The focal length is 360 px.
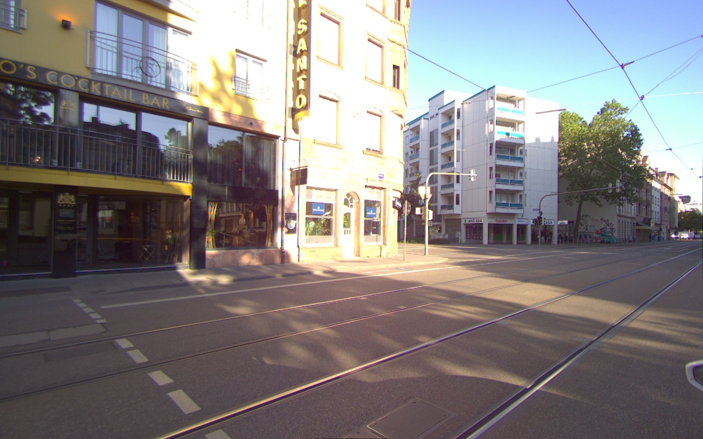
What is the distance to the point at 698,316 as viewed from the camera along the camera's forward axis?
20.6 feet

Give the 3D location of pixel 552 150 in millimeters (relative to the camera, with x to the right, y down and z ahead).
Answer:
(26485, -9185, 48219)

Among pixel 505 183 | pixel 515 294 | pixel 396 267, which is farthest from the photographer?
pixel 505 183

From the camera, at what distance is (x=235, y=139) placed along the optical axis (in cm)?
1356

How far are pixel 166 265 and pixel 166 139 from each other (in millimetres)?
4003

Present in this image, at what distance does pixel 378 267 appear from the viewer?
13.6 meters

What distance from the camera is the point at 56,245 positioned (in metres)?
9.57

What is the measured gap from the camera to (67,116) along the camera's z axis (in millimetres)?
9719

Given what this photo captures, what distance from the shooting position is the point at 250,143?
13918 millimetres

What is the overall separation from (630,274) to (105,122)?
17.5m

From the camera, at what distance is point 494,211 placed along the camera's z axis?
146ft

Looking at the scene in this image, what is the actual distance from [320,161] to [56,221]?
30.8 ft

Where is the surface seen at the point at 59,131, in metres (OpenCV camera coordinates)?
(-7.69, -2.29, 9.41)

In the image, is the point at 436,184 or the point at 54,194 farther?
the point at 436,184

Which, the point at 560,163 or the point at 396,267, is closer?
the point at 396,267

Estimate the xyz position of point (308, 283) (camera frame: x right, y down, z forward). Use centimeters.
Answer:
(-124, 157, 965)

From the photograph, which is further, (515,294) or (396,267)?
(396,267)

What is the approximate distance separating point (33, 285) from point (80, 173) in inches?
114

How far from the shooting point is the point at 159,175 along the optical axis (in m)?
11.1

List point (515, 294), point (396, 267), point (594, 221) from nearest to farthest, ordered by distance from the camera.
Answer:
point (515, 294), point (396, 267), point (594, 221)

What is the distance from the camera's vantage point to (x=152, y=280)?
30.5ft

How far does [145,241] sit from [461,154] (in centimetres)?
4262

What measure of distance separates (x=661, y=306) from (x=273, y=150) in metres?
12.8
